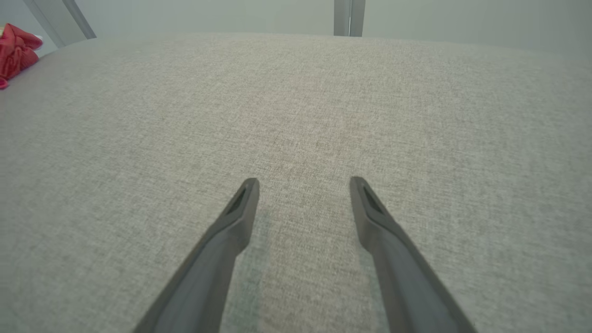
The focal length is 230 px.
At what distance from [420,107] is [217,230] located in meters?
0.156

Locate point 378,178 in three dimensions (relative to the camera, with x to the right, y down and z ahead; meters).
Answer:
(0.045, 0.007, 0.123)

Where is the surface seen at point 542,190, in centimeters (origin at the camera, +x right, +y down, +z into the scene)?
(12.6, 1.3, 11.1)

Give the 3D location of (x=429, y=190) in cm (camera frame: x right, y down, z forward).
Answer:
(6.9, 1.3, 11.6)

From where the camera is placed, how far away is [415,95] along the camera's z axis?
17.1 cm

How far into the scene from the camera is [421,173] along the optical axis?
123 mm

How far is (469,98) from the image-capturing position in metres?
0.165

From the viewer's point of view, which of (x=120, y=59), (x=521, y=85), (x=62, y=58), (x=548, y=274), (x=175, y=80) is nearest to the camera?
(x=548, y=274)

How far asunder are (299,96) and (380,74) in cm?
7.6

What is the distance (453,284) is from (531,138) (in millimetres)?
115

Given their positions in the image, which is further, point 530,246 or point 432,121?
point 432,121

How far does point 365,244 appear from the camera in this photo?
85 mm

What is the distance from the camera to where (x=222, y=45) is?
0.290 meters

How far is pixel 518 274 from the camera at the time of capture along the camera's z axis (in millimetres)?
88

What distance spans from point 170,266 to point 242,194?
0.050 metres

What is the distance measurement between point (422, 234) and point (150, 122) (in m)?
0.197

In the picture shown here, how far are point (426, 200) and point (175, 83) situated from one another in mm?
231

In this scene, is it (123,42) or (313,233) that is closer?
(313,233)

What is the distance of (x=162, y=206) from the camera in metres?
0.125

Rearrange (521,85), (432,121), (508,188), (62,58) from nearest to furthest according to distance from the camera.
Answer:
(508,188) < (432,121) < (521,85) < (62,58)

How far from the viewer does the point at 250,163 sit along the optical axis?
138mm

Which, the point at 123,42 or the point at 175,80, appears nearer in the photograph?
the point at 175,80

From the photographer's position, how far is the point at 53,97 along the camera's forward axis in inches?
9.26
